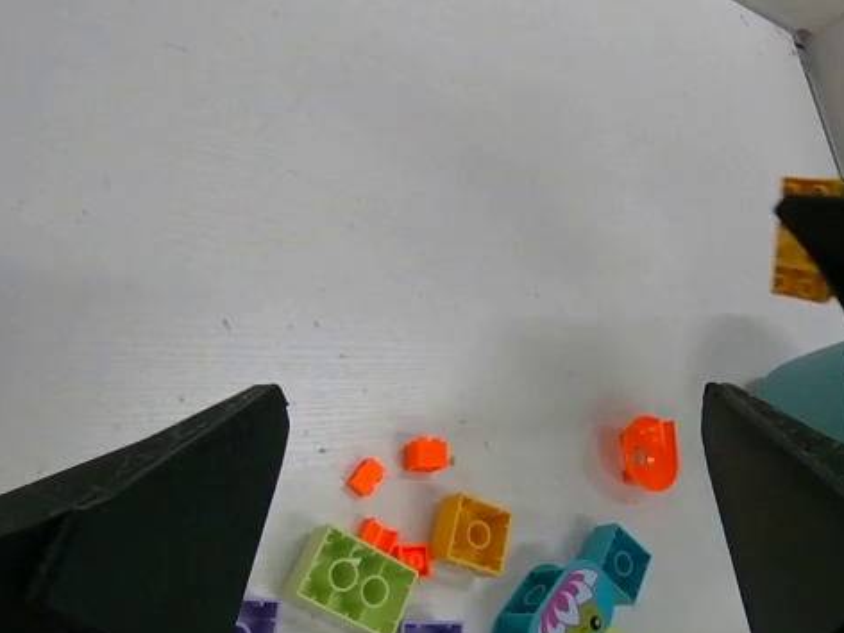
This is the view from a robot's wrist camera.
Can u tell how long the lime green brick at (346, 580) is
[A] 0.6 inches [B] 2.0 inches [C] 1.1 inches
B

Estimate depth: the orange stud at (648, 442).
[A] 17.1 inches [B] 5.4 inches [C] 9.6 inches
A

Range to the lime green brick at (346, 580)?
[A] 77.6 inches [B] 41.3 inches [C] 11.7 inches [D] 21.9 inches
C

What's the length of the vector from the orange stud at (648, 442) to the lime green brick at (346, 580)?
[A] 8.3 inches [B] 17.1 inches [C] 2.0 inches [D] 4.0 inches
A

